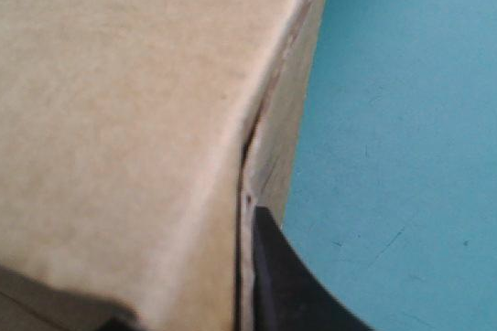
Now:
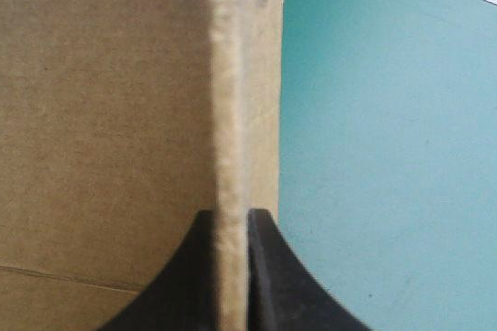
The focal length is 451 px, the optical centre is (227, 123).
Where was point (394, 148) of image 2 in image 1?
[476, 37]
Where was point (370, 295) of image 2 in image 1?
[458, 230]
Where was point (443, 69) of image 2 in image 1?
out of view
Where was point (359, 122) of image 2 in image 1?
[423, 6]
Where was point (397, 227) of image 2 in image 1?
[491, 136]
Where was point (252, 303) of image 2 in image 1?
on the gripper
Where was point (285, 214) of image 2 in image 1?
[321, 117]
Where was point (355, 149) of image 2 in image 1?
[420, 37]
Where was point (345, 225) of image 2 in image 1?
[412, 132]
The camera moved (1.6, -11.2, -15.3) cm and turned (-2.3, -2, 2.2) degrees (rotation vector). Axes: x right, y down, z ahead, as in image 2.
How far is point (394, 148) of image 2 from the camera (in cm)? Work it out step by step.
Same point in image 1: (476, 37)
Lens distortion: small
With the camera's turn undone = (476, 37) rotated by (2.3, 2, -2.2) degrees = (495, 6)
Parallax in y = 6 - 148 = -142 px
Pixels from centre = 6 - 123 = -117 px
Depth = (focal length * move down - pixels from centre * move ahead) / parallax = (451 * (-11.2) - (-117) * (-15.3)) / (-142) = (-5051.2 - 1790.1) / (-142) = -6841.3 / (-142) = 48.2 cm
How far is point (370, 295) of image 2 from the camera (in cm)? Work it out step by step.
Same point in image 1: (458, 230)
Lens distortion: small
With the camera's turn undone = (458, 230) rotated by (2.3, 2, -2.2) degrees = (480, 204)
Parallax in x = 480 - 370 = 110 px
Pixels from centre = 480 - 227 = 253 px
Depth = (focal length * move right - pixels from centre * move ahead) / parallax = (451 * 1.6 - 253 * (-15.3)) / 110 = (721.6 - (-3870.9)) / 110 = 4592.5 / 110 = 41.8 cm
